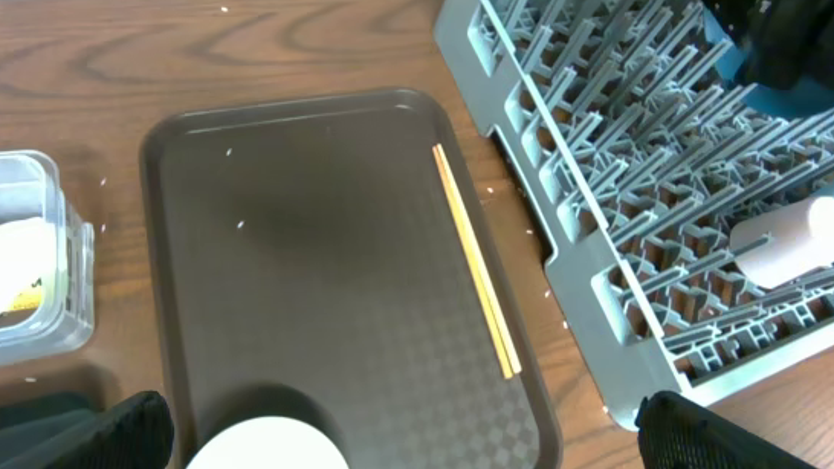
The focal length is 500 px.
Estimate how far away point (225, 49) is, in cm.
52.3
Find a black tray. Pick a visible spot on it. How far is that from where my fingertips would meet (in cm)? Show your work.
Where the fingertips would meet: pixel (403, 419), depth ≈ 9.5 cm
Black tray: pixel (324, 329), depth ≈ 43.0 cm
Forward = object depth - fingertip depth = 43.0 - 9.5 = 33.5 cm
Right of the fingertips ≈ -7.2 cm
Down from the fingertips ≈ 4.0 cm
Total distance = √(forward² + right² + down²) = √(33.5² + (-7.2)² + 4.0²) = 34.5 cm
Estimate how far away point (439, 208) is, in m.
0.496
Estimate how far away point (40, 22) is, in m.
0.494
